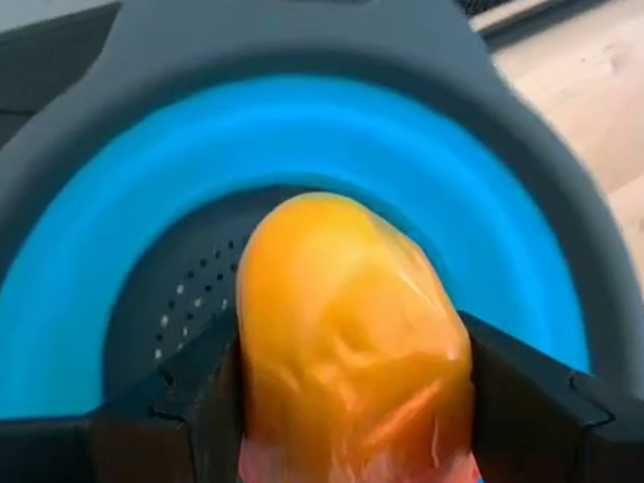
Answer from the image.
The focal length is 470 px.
[request] Pixel 61,337 is how far from the camera in cm? Roughly is fine.
[reply] 13 centimetres.
[request] What's the depth to the large red-orange fruit @ 347,314 in cm? Roughly is fine.
[reply] 8 centimetres.
[request] Camera-to-pixel 348,6 range in cm? Roughly is fine.
[reply] 12 centimetres.
[request] Report the point-to-point distance between pixel 61,337 and the large red-orange fruit @ 347,314. (Unit: cm) Roughly is fine.
[reply] 9 centimetres.
[request] Estimate depth: pixel 105,206. (Unit: cm) Roughly is fine.
[reply] 13 centimetres.
[request] Report the depth value at pixel 193,108. (Unit: cm) Roughly is fine.
[reply] 13 centimetres.
[request] Which of pixel 469,103 and pixel 299,258 is at the greater distance from the camera?
[reply] Pixel 469,103.
[request] What's the depth to pixel 327,451 in cm? Roughly is fine.
[reply] 8 centimetres.
